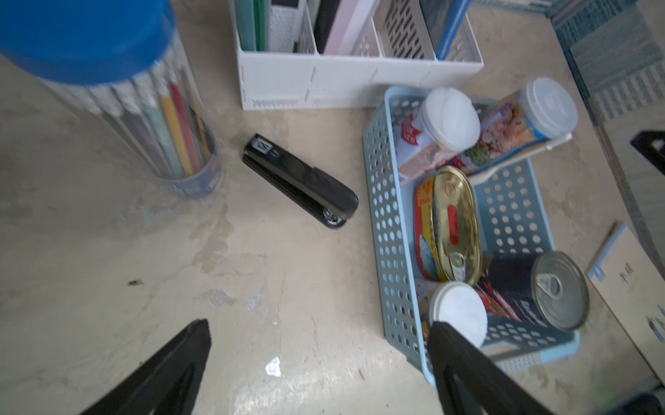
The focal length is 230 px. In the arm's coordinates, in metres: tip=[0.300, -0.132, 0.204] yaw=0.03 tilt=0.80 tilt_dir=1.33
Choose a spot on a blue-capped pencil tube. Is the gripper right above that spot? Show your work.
Blue-capped pencil tube: pixel (118, 108)
Going straight down, the gripper lands at: (279, 297)
Offset right in the image ≈ -0.095 m
Offset up in the image ≈ 0.093 m
Image right, in the arm's axes = (cos(yaw), sin(yaw)) = (cos(0.03), sin(0.03)) = (1.000, 0.030)
Image up, in the arm's axes = (-sin(yaw), cos(yaw)) = (-0.030, 1.000)
Move = offset right * image right + offset up * image up = -0.095 * (1.000, 0.030) + 0.093 * (-0.030, 1.000) = (-0.098, 0.090) m
Target = tip + move = (0.300, -0.132) + (-0.098, 0.090) = (0.202, -0.042) m
Length of the move = sqrt((-0.098)^2 + 0.090^2) = 0.133 m
Lined up (within 0.02 m)? 0.133 >= 0.02, so no
